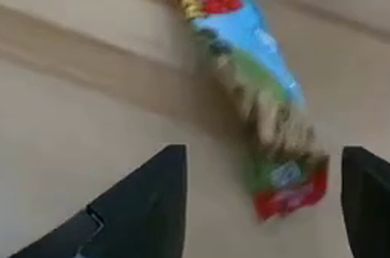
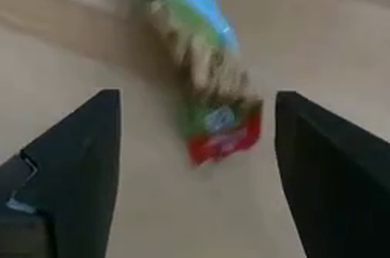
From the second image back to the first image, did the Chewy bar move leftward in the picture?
no
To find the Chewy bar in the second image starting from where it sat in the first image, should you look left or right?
left
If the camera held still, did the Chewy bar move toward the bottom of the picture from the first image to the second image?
no
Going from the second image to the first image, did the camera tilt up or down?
up
